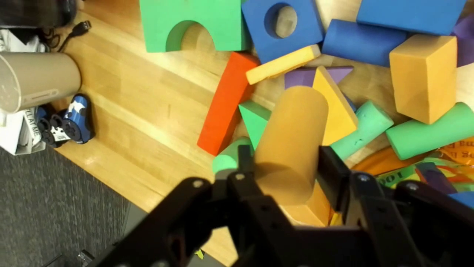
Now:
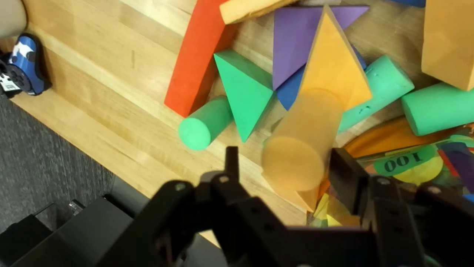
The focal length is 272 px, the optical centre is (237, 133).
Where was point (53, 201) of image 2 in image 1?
[62, 252]
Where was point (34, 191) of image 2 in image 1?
[42, 243]
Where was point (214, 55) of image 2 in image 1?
[238, 105]
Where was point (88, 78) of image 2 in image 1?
[129, 127]
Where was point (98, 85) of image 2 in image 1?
[137, 132]
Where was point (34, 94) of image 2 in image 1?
[82, 142]
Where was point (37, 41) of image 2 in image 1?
[88, 99]
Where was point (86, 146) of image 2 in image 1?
[120, 186]
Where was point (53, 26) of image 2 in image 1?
[103, 88]
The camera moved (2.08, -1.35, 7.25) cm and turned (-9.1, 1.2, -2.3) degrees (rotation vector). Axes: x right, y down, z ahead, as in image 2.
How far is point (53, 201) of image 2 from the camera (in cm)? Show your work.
Same point in image 1: (62, 252)
Lens distortion: small
Without the rotation = (62, 252) rotated by (9.1, -1.2, 2.3) degrees = (60, 198)
Shift in x = 60 − 53 = 7 px, too small to triangulate
Depth by eye ≈ 307.8 cm
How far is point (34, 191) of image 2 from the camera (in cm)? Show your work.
Same point in image 1: (42, 243)
Lens distortion: small
Without the rotation = (42, 243) rotated by (9.1, -1.2, 2.3) degrees = (39, 189)
Shift in x = 39 − 34 = 5 px, too small to triangulate
Depth by eye ≈ 318.2 cm
